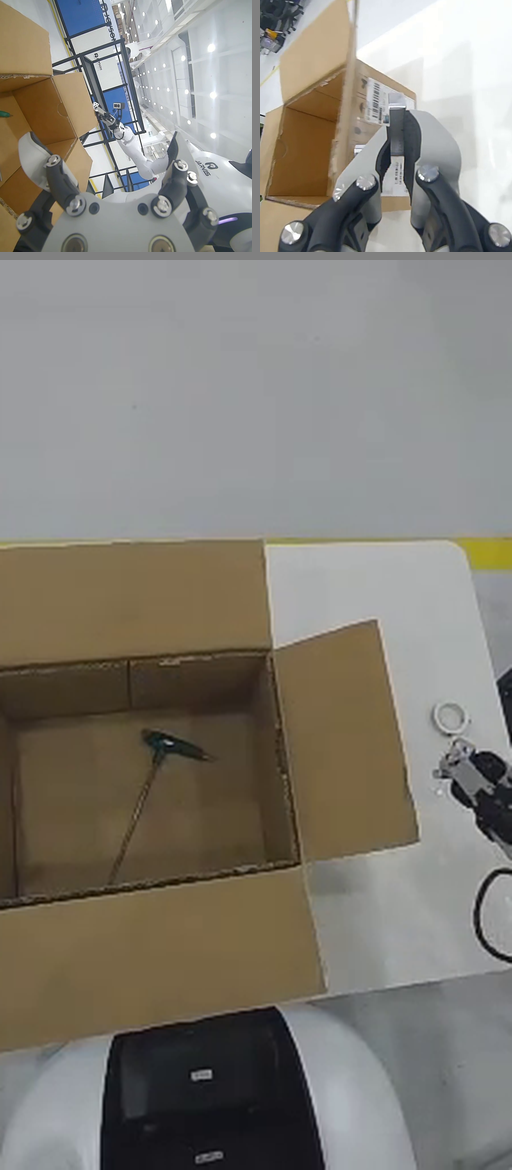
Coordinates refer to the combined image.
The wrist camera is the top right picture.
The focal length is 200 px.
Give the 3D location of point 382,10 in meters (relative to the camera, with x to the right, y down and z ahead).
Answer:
(-0.042, -1.053, 1.823)

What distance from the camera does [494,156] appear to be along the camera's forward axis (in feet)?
0.934

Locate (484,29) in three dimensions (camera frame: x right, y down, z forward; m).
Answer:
(0.177, -0.175, 0.345)

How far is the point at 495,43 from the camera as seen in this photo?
1.059 feet

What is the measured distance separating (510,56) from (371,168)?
0.319 metres

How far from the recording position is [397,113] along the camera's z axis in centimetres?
11.6

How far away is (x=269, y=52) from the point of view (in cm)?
465.3

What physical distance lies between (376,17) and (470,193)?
1.930 metres

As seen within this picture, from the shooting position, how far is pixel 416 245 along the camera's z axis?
13.39 inches

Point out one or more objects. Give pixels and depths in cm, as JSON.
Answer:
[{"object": "small grey block", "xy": [396, 103], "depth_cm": 11.8}]

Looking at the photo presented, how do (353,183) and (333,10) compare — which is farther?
(333,10)

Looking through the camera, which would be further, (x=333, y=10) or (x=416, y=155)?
(x=333, y=10)

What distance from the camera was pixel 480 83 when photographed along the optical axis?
12.90 inches

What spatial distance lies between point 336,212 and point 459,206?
0.148 feet

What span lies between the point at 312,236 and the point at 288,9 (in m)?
4.943

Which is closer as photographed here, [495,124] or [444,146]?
[444,146]

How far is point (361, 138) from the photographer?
303mm

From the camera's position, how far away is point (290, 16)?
13.303ft
